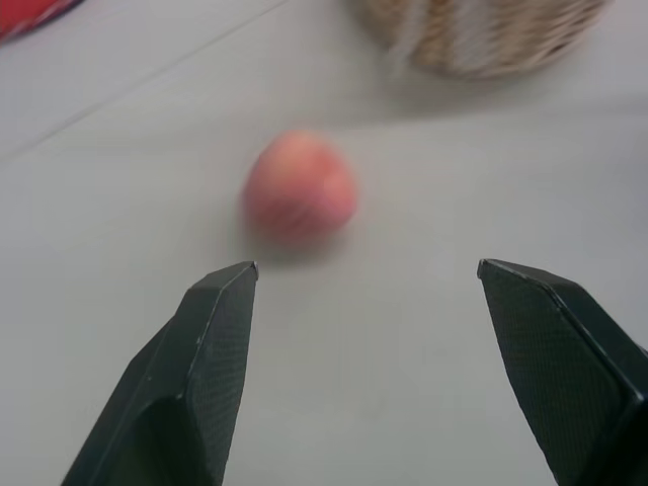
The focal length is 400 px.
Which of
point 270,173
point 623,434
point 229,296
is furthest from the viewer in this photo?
point 270,173

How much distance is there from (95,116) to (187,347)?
1.051 feet

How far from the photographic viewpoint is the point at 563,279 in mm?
76

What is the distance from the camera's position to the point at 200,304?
7.1cm

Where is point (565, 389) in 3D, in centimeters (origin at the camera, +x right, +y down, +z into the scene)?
(4.1, 2.5, 6.6)

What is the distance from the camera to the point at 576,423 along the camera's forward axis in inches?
2.52

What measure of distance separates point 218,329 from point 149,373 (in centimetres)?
1.3

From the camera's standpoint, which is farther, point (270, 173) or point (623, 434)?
point (270, 173)

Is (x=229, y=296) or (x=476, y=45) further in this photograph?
(x=476, y=45)

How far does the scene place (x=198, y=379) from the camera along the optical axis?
0.06 meters

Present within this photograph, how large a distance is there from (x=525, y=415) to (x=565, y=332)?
0.94 inches

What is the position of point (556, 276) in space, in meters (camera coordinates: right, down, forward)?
(0.046, 0.007, 0.078)

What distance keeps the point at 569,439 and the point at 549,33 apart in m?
0.27

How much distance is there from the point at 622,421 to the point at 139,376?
70 mm

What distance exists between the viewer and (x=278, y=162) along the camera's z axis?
0.707 feet

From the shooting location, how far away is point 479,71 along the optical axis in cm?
26.3

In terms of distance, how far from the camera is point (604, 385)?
0.06 metres

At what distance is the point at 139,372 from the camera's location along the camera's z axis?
0.200 feet

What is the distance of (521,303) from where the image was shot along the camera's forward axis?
81 mm

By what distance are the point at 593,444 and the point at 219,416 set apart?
0.195 ft

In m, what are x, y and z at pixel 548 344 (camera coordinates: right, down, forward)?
(0.040, 0.018, 0.071)

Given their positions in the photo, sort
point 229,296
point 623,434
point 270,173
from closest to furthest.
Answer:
point 623,434
point 229,296
point 270,173

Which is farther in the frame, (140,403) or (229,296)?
(229,296)
